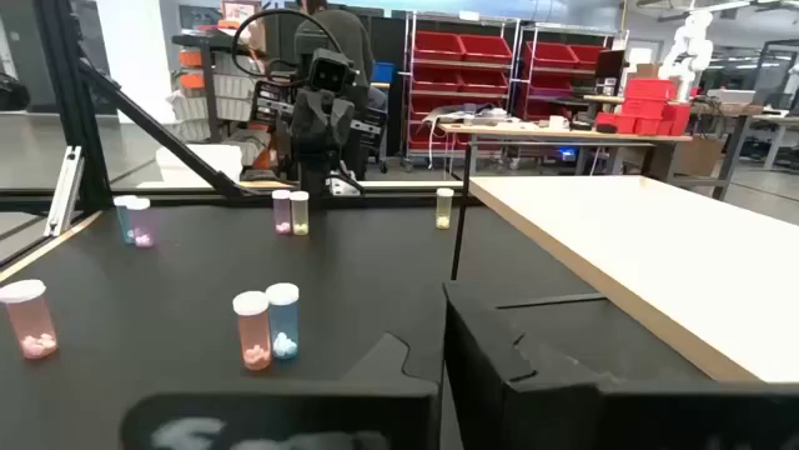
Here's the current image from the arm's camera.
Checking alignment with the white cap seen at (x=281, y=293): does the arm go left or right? Left.
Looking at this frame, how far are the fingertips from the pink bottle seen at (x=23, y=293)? ~37.8 centimetres.
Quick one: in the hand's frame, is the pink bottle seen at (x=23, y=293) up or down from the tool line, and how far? Down by 10.6 centimetres.
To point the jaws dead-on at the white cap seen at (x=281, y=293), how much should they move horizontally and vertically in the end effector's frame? Left by 11.0 centimetres and down by 11.3 centimetres.
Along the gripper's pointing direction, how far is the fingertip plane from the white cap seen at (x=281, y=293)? ~19.8 centimetres.
